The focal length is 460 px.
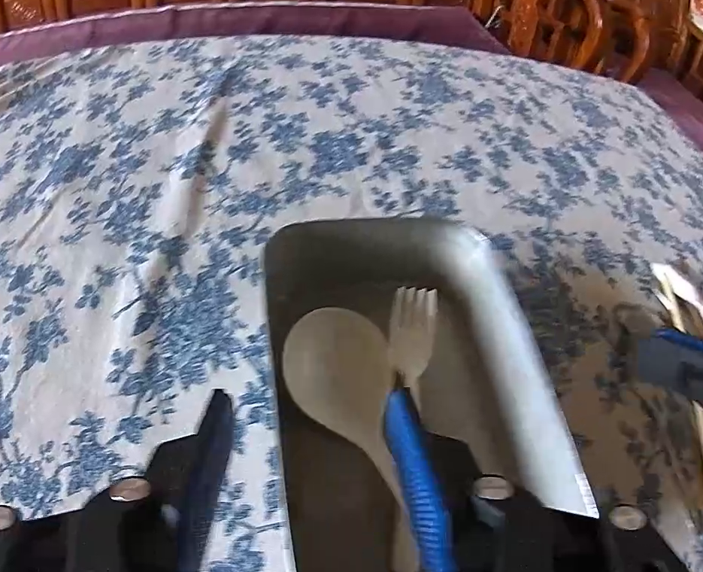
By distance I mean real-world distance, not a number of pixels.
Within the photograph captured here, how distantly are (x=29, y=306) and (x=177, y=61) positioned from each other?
0.361 metres

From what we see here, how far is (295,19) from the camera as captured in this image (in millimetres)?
888

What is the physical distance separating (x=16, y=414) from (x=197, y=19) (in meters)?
0.947

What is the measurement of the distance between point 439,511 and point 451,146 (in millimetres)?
373

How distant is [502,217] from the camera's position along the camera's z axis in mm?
344

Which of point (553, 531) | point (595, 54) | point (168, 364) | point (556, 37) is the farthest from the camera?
point (556, 37)

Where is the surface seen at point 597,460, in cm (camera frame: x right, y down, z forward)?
(14.1, 9.8, 22.3)

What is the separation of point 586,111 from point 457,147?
0.861 ft

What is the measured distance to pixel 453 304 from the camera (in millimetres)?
270

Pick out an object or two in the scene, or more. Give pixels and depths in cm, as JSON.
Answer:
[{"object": "blue-flowered cloth", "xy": [51, 241], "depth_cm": 27.3}, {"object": "white spoon", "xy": [337, 369], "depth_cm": 21.6}, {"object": "grey tray", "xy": [510, 346], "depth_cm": 22.0}]

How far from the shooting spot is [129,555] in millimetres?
59

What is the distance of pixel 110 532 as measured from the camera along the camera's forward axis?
6.1 centimetres

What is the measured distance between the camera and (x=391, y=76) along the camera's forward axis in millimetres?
485

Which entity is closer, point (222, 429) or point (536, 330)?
point (222, 429)

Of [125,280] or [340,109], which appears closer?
[125,280]

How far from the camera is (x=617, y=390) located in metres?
0.255

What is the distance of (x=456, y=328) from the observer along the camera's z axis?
0.263 meters

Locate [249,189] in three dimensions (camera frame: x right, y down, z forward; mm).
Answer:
(-74, -71, 328)
